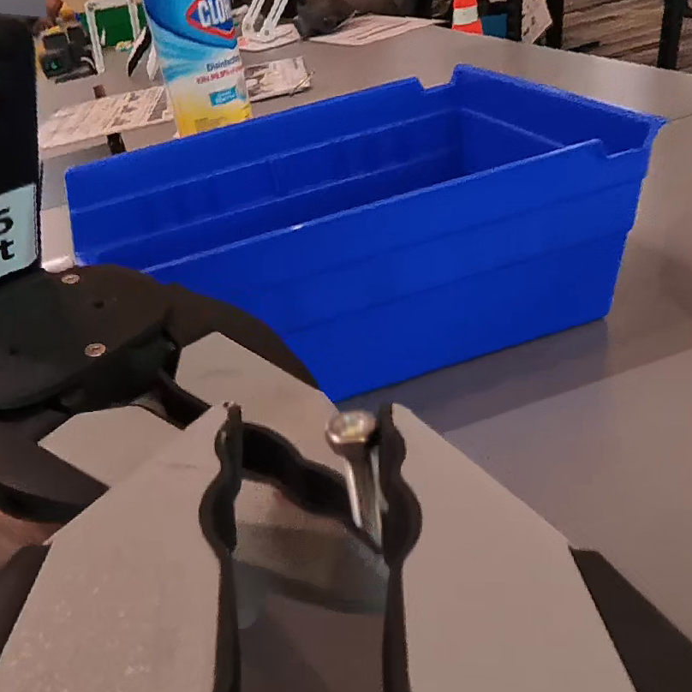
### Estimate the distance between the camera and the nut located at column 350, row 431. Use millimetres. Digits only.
141

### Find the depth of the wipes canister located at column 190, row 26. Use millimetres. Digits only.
717

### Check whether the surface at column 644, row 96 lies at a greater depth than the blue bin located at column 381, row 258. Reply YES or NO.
YES

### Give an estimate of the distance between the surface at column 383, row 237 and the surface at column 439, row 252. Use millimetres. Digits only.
32

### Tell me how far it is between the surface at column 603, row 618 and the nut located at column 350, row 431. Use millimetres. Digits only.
70

